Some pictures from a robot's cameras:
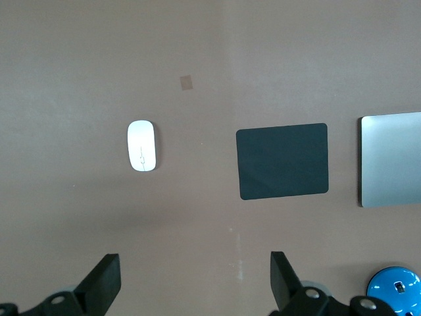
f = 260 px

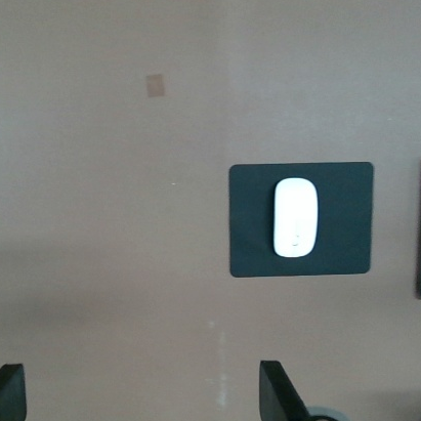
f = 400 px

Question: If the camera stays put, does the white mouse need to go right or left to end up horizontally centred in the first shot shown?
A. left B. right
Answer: B

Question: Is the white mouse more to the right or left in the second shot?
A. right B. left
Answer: A

